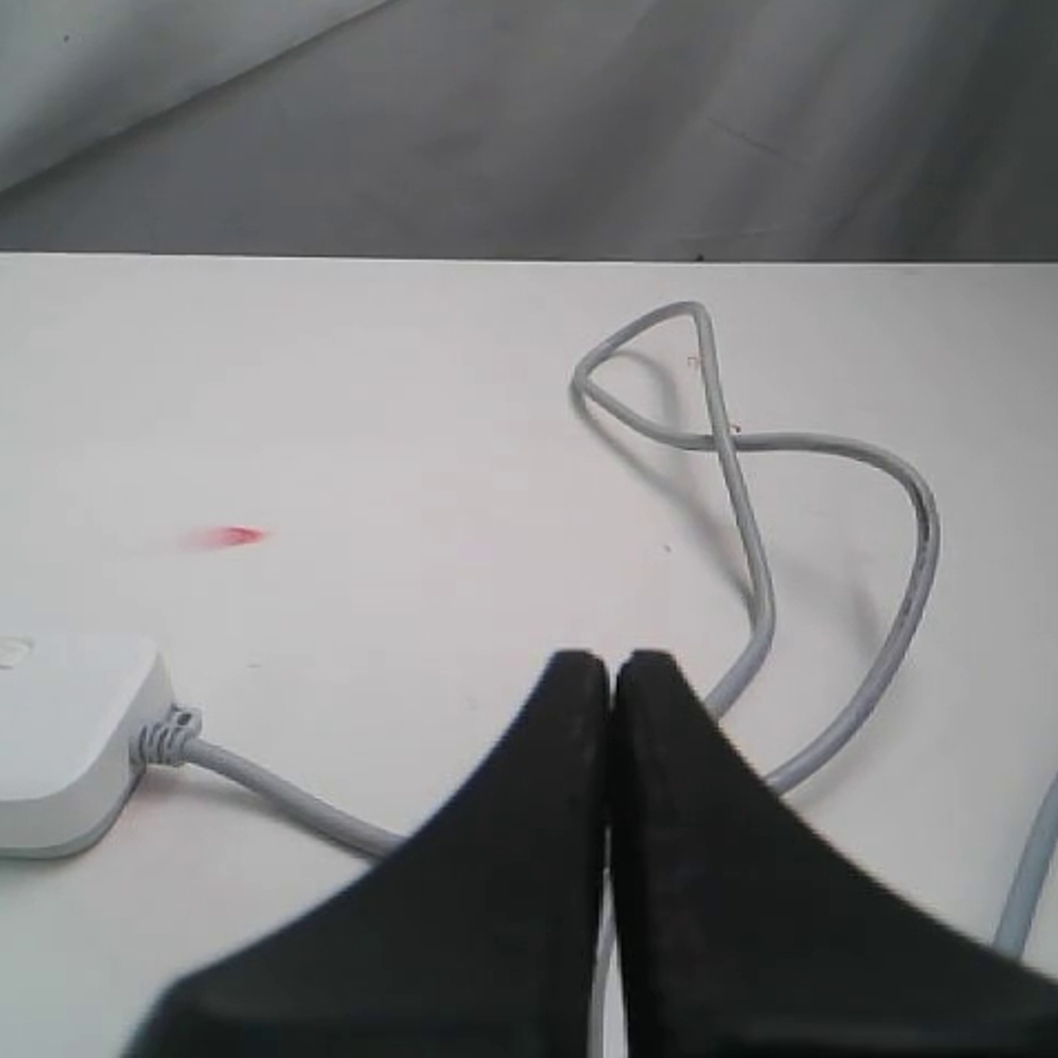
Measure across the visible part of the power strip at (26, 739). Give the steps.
True span: about 6.8 cm
Edge pixels: (20, 853), (33, 634)
Span in pixels = sqrt((33 - 20)^2 + (853 - 634)^2) = 219 px
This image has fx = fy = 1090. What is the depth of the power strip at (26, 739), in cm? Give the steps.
Depth = focal length * true span / span in pixels = 1090 * 6.8 / 219 = 33.8 cm
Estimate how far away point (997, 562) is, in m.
0.430
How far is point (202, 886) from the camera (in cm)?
31.0
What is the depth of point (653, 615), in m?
0.405
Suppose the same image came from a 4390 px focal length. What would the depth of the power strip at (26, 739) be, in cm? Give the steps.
Depth = focal length * true span / span in pixels = 4390 * 6.8 / 219 = 136.3 cm
